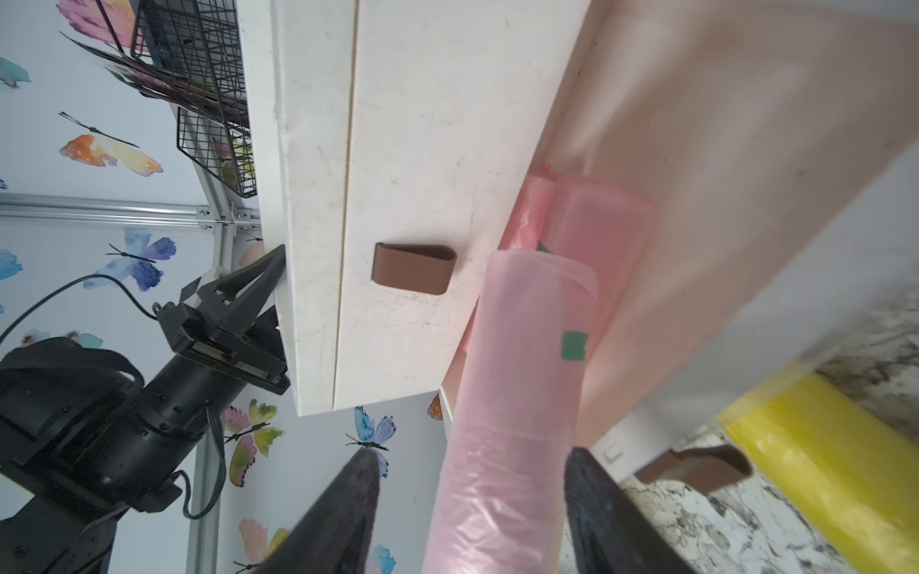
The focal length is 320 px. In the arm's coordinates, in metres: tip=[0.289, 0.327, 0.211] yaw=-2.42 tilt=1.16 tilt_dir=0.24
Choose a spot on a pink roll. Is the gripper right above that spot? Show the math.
Pink roll: pixel (499, 507)
Going straight down, the gripper lands at: (602, 430)
Offset right in the image ≈ -0.001 m
Offset up in the image ≈ -0.015 m
Image right, in the arm's axes = (cos(yaw), sin(yaw)) = (cos(-2.42), sin(-2.42)) = (-0.751, -0.661)
Image up, in the arm's axes = (-sin(yaw), cos(yaw)) = (0.661, -0.751)
Move = offset right · image right + offset up · image up = -0.001 · (-0.751, -0.661) + (-0.015) · (0.661, -0.751) = (-0.009, 0.012) m
Goal = tip + move = (0.289, 0.327) + (-0.009, 0.012) = (0.280, 0.339) m
Length of the move = √((-0.009)² + 0.012²) = 0.015 m
Lined up (within 0.02 m)? 0.015 < 0.02, so yes
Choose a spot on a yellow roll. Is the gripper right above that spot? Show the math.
Yellow roll: pixel (834, 457)
Going straight down, the gripper lands at: (602, 430)
Offset right in the image ≈ 0.029 m
Offset up in the image ≈ -0.020 m
Image right, in the arm's axes = (cos(yaw), sin(yaw)) = (cos(-2.42), sin(-2.42)) = (-0.751, -0.661)
Image up, in the arm's axes = (-sin(yaw), cos(yaw)) = (0.661, -0.751)
Move = offset right · image right + offset up · image up = 0.029 · (-0.751, -0.661) + (-0.020) · (0.661, -0.751) = (-0.035, -0.004) m
Goal = tip + move = (0.289, 0.327) + (-0.035, -0.004) = (0.254, 0.323) m
Length of the move = √((-0.035)² + (-0.004)²) = 0.035 m
Lined up (within 0.02 m)? 0.035 ≥ 0.02, so no
